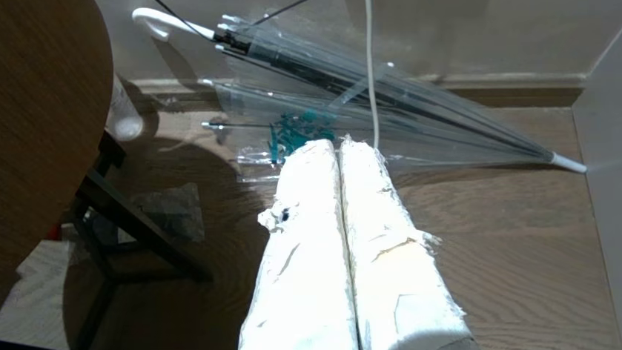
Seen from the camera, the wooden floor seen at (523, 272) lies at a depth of 72.0 centimeters.
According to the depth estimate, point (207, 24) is 68.3 centimeters from the camera.
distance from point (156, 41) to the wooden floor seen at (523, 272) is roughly 65.1 centimeters
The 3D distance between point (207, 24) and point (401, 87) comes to 29.3 centimeters.
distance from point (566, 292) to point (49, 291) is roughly 79.0 centimeters
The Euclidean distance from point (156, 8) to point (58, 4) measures 37.3 centimeters.
